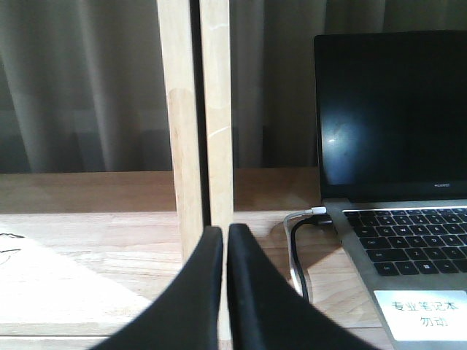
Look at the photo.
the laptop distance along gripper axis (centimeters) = 36.4
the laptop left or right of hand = right
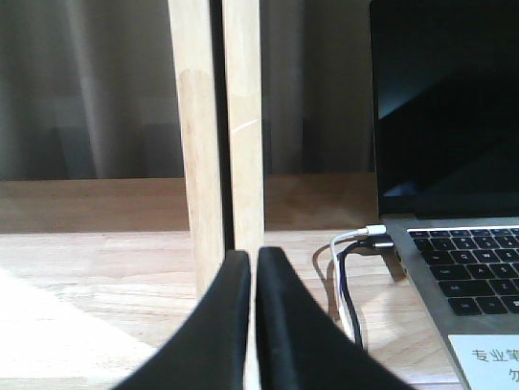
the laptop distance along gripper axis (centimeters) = 36.4
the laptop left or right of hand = right
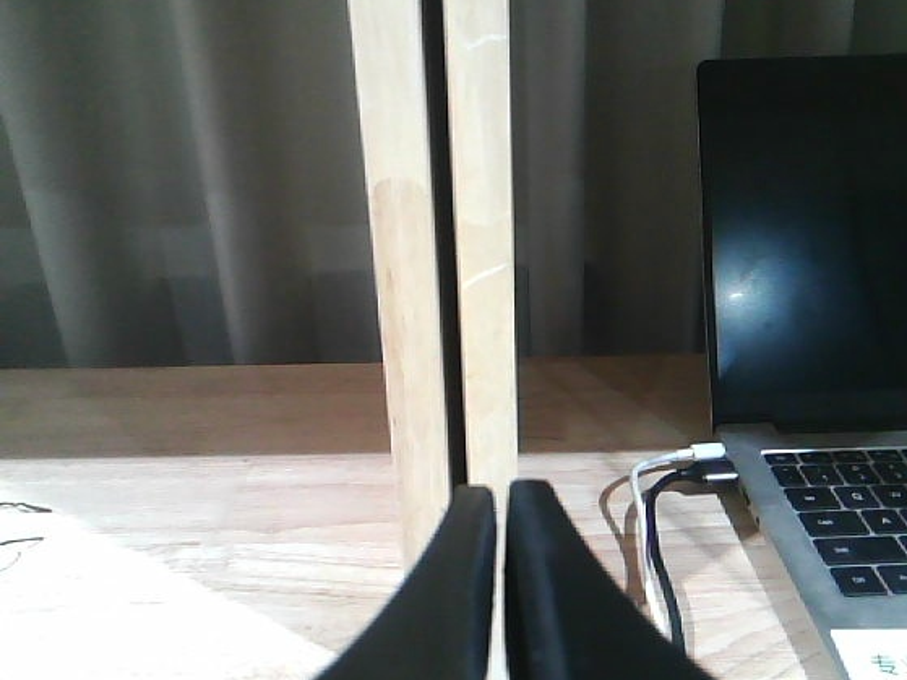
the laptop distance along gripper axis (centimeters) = 36.5
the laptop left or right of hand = right
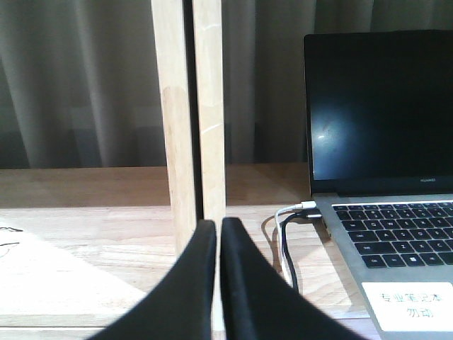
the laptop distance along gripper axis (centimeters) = 36.6
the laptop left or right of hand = right
